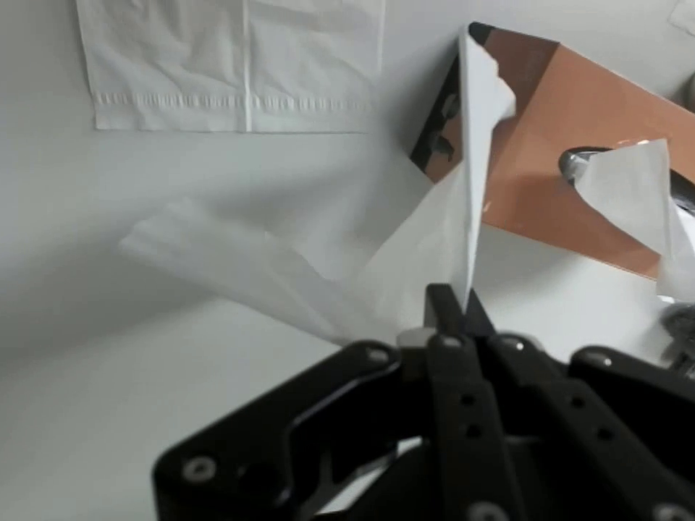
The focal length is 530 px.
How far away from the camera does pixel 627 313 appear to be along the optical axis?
58.5 cm

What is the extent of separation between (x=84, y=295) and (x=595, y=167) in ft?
1.290

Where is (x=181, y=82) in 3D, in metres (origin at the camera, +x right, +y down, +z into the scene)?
(-0.117, -0.126, 0.379)

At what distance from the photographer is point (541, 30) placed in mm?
417

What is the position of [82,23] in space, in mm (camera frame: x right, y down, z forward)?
(-172, -154, 349)

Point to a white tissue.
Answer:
[418, 264]

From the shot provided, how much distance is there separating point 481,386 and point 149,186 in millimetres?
364

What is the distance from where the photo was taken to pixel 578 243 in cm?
36.9

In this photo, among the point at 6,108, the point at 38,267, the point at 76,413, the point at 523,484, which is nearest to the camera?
the point at 523,484

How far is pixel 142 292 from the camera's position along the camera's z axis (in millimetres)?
451

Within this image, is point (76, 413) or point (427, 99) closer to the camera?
point (427, 99)

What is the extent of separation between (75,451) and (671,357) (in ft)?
2.202

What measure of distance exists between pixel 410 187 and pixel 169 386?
291 mm

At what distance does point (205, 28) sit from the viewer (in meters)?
0.365

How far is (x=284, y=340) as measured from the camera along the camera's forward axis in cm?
50.6

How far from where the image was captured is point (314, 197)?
0.443 meters

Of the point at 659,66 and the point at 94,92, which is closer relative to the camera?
the point at 94,92

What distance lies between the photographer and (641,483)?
0.244 feet
